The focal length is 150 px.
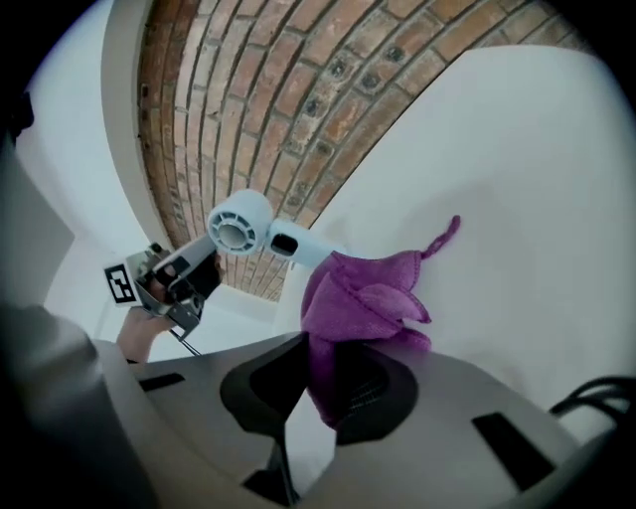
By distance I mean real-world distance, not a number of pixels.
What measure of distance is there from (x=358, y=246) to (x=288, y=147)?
0.953 feet

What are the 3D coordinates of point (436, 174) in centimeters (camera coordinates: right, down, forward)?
(13.2, -9.4, 13.5)

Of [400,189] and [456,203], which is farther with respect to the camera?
[400,189]

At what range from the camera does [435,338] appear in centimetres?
9.3

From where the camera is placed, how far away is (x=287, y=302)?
479mm

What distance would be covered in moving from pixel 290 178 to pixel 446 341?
0.442m

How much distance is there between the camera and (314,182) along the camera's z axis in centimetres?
38.0

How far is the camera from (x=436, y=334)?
0.305ft

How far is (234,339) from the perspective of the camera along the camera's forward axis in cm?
106.2

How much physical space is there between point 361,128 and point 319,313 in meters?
0.361

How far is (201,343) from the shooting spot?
3.011ft

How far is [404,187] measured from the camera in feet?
0.591

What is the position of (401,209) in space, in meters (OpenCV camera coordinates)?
(0.104, -0.061, 0.177)

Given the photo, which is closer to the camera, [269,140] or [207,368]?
[207,368]

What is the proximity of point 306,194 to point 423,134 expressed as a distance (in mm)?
320

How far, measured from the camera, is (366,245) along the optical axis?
0.733ft

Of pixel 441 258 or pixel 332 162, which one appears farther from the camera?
pixel 332 162
